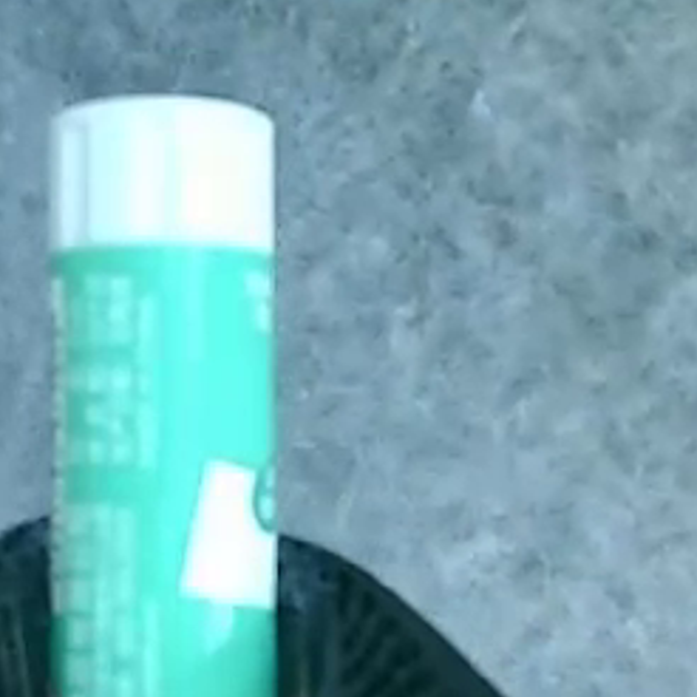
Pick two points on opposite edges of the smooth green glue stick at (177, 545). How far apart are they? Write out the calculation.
Actual size ≈ 1.9 cm
Edge pixels: (55, 545), (276, 545)
Size in pixels = 276 - 55 = 221 px
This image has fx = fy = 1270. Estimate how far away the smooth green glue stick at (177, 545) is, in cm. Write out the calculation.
Distance from the camera = focal length · actual size / size in pixels = 1270 · 1.9 / 221 = 10.9 cm
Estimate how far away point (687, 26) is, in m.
0.200
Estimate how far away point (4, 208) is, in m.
0.208
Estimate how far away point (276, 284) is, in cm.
21.4
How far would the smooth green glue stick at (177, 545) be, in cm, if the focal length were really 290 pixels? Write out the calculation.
Distance from the camera = focal length · actual size / size in pixels = 290 · 1.9 / 221 = 2.5 cm
